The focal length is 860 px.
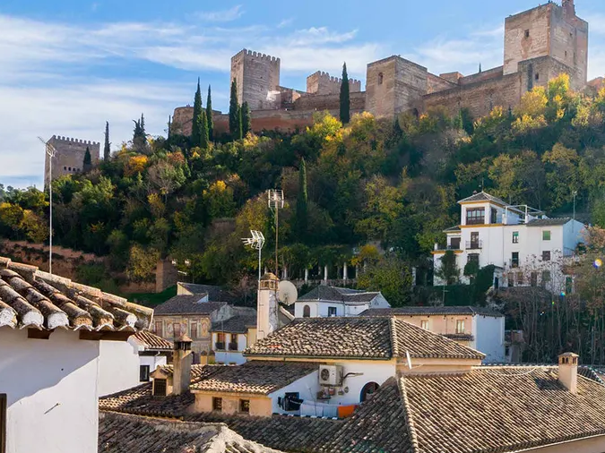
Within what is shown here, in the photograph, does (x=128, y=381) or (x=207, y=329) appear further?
(x=207, y=329)

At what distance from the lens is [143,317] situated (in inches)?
291

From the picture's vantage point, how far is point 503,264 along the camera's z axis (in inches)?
1988

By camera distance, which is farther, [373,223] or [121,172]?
[121,172]

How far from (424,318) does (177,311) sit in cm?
1645

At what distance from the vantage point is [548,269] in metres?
48.1

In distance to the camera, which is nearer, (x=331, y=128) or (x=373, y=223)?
(x=373, y=223)

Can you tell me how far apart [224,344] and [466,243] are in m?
16.5

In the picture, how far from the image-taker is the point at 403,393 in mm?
20230

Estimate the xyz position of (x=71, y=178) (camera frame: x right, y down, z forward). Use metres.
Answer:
(-17.61, -3.65, 75.21)

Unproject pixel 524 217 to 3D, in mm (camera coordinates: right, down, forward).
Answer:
(13725, -644, 52032)

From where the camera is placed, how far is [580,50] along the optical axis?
7505 centimetres

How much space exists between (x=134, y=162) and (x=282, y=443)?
57.4 meters

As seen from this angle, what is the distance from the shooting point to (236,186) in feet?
226

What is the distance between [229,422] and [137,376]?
1530cm

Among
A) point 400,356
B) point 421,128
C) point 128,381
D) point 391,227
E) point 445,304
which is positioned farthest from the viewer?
point 421,128

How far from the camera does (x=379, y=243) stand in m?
59.4

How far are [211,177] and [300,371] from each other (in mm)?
45833

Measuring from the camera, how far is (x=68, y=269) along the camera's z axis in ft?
223

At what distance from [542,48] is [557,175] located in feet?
59.9

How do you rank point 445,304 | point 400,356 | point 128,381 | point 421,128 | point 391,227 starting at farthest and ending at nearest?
point 421,128
point 391,227
point 445,304
point 400,356
point 128,381

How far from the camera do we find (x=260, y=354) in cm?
2802

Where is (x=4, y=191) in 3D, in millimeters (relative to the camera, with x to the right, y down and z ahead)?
(-25520, -2937, 85679)
